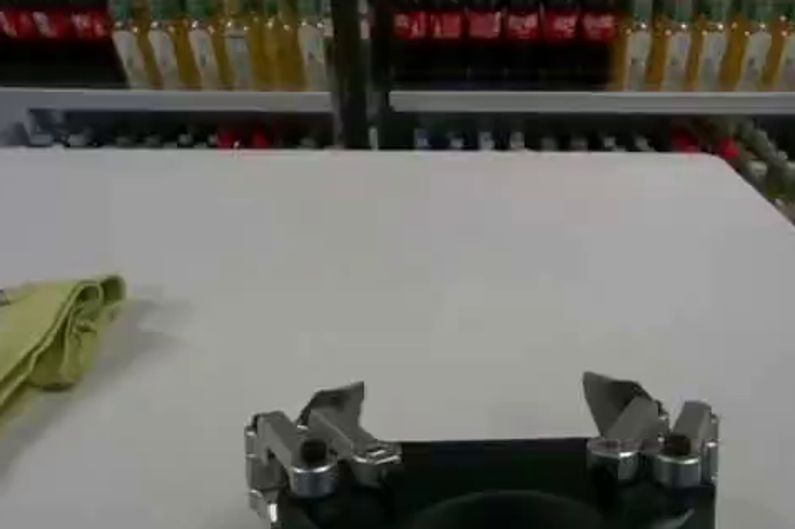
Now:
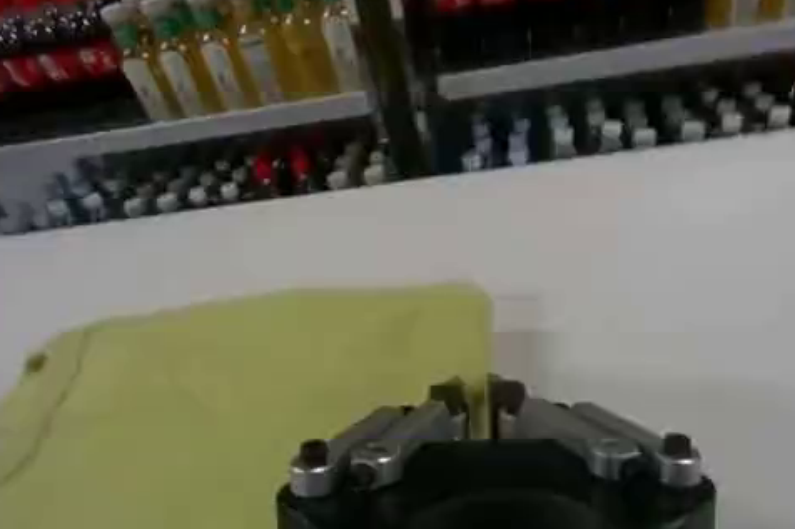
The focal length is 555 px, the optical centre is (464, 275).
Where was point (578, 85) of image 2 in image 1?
[505, 117]
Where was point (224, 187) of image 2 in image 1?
hidden
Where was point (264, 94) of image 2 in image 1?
[238, 81]
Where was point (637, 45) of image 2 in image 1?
[551, 92]
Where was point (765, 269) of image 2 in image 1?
[577, 223]
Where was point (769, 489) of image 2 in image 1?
[540, 309]
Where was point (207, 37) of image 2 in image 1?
[196, 24]
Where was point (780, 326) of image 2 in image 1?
[574, 248]
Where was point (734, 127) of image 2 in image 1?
hidden
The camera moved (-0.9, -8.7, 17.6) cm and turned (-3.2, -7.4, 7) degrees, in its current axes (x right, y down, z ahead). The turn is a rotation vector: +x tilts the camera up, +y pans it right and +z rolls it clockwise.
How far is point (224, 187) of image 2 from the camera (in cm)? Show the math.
Same point in image 1: hidden, so can't triangulate
Estimated depth ≈ 105.8 cm
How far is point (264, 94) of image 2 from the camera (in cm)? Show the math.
Same point in image 1: (238, 81)
Lens distortion: small
Corrected for the turn = (238, 81) rotated by (3.2, 7.4, -7) degrees = (291, 80)
Parallax in x = 291 - 264 = 27 px
Pixels from centre = 291 - 464 = -173 px
Depth = (focal length * move right - pixels from centre * move ahead) / parallax = (555 * (-0.9) - (-173) * 17.6) / 27 = (-499.5 - (-3044.8)) / 27 = 2545.3 / 27 = 94.3 cm
